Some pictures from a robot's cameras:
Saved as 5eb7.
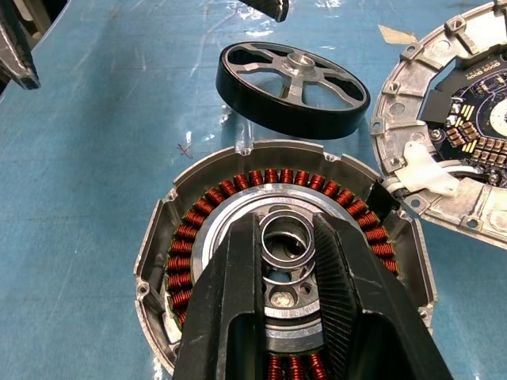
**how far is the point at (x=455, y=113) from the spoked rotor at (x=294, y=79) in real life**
7.6 centimeters

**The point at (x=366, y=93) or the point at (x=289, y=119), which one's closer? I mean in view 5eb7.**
the point at (x=289, y=119)

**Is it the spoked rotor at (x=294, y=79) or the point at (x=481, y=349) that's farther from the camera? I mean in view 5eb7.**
the spoked rotor at (x=294, y=79)

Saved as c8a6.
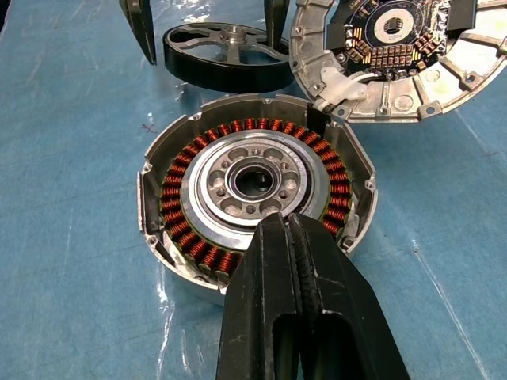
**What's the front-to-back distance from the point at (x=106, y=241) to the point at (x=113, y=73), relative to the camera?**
8.3 centimeters

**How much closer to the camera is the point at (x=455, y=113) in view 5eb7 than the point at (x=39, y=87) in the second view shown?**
12.8 centimeters

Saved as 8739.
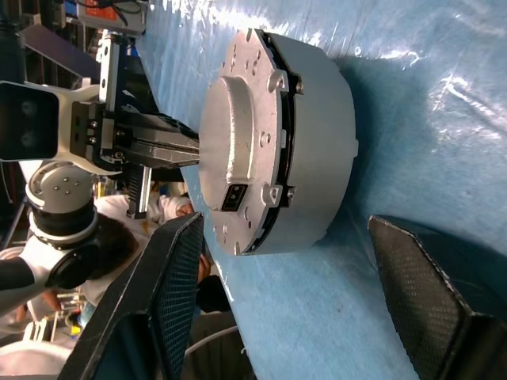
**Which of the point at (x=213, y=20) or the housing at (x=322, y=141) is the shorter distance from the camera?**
the housing at (x=322, y=141)

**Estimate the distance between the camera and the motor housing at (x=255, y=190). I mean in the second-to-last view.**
12.9 centimeters

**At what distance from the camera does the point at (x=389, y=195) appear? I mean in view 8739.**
10.6 centimeters

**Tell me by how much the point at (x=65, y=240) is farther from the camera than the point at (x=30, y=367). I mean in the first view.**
2.9 centimeters

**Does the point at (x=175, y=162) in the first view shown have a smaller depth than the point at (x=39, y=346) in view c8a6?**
no

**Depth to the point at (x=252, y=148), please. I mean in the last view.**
10.6 centimeters

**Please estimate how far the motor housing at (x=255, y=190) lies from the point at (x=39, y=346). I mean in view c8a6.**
11.4 centimeters

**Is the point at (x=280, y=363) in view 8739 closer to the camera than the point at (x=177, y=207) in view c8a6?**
no

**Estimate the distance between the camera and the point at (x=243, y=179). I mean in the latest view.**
10.9 centimeters

